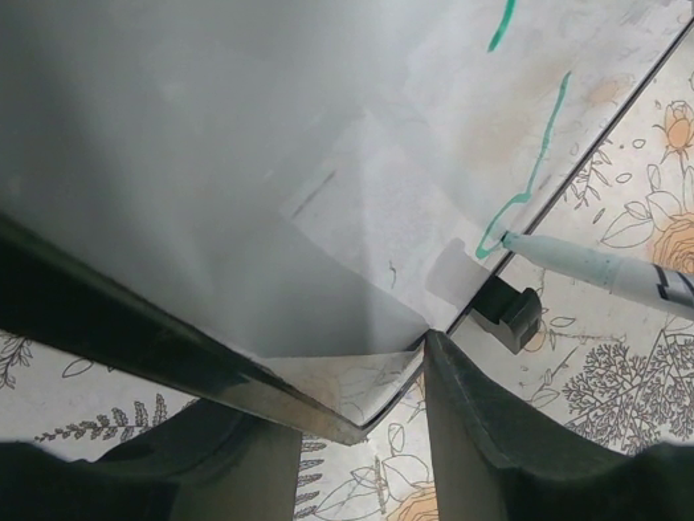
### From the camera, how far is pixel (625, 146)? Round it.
Depth: 0.21 meters.

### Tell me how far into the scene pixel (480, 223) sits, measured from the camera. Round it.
Roughly 0.13 meters from the viewpoint.

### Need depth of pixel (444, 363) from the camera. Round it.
0.12 meters from the camera.

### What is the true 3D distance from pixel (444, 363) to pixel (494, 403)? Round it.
They're about 0.02 meters apart.

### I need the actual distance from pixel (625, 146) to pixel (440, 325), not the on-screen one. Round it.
Somewhere around 0.12 meters.

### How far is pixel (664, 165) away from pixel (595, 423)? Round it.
Somewhere around 0.10 meters.

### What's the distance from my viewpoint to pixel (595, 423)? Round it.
The camera is 0.21 meters from pixel (595, 423).

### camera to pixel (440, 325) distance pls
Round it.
0.16 meters or so.

